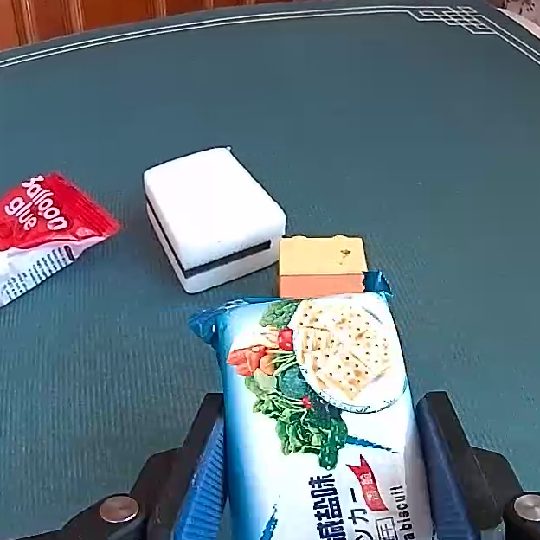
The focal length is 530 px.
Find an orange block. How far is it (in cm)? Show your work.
Position in the image: (324, 267)
Edges: (278, 268), (367, 266)
Size in the image = √((367 - 278)² + (268 - 266)²) = 89 px
Real size ≈ 3.2 cm
Depth = focal length · real size / size in the image = 530 · 3.2 / 89 = 19.1 cm
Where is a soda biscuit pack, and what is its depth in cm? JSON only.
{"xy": [334, 465], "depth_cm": 10.3}
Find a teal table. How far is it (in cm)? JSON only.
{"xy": [501, 196], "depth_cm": 28.0}
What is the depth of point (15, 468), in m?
0.15
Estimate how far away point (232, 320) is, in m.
0.12
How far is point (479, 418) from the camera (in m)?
0.18
